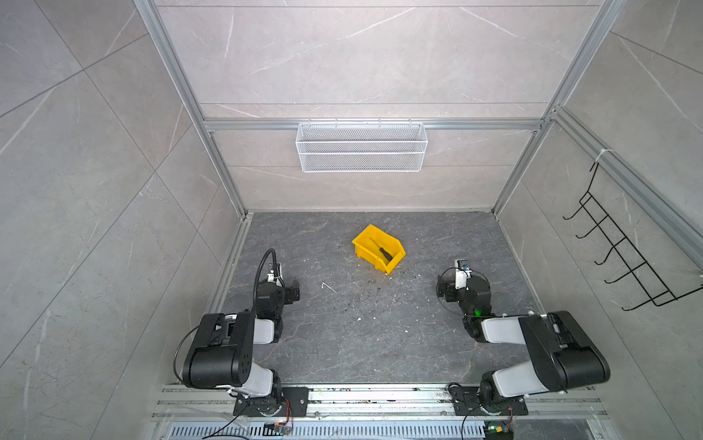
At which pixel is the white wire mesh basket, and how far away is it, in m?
(313, 140), 0.942 m
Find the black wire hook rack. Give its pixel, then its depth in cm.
(658, 294), 59.3 cm
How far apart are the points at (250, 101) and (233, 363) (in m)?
0.814
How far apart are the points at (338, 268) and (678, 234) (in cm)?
89.3
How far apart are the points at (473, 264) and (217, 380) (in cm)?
93.4
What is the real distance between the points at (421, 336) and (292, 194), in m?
0.789
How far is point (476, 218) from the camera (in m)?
1.222
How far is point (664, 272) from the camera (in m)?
0.601
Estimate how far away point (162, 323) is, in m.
0.761
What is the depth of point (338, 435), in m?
0.701
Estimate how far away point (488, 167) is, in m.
1.103
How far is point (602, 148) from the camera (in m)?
0.724
